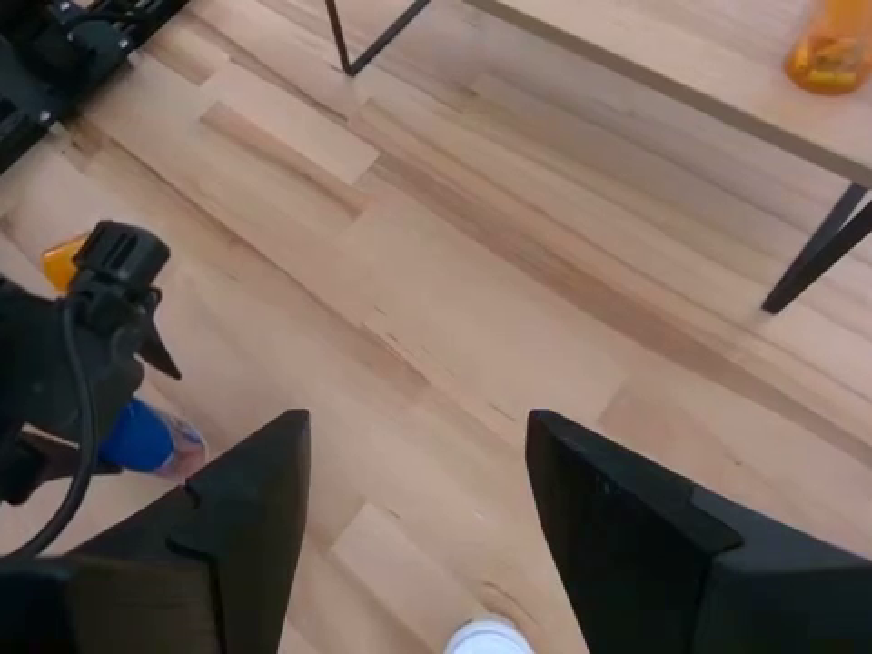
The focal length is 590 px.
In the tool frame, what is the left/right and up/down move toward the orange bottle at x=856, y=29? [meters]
The gripper should go 0.209 m right and 0.090 m up.
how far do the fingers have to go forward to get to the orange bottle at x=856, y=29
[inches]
7.8 in along the approach axis.
